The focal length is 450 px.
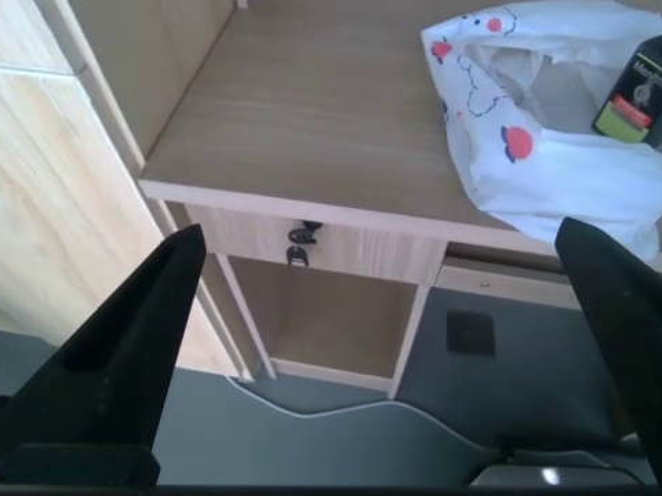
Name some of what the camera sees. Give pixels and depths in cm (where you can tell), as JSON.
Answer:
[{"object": "bag", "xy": [557, 124]}, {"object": "keyed drawer", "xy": [297, 247], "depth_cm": 49.8}]

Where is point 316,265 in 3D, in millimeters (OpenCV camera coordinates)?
(-18, 22, 562)

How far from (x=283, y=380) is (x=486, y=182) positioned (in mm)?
806

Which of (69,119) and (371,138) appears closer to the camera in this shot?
(69,119)

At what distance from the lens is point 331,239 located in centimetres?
50.9

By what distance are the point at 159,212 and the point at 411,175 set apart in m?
0.29

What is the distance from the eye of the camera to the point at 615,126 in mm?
470

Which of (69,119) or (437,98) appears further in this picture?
(437,98)

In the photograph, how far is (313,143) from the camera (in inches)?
19.16

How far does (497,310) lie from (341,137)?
83.7 centimetres

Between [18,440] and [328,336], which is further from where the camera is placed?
[328,336]

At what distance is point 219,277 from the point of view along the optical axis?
0.73 m

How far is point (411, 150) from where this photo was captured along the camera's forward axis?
481mm

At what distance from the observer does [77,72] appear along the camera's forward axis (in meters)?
0.38

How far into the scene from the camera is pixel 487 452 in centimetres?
97.3

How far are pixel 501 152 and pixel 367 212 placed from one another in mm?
132

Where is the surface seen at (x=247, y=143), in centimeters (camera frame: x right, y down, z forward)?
(-8.9, -11.1, 48.7)

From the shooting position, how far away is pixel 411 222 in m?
0.44
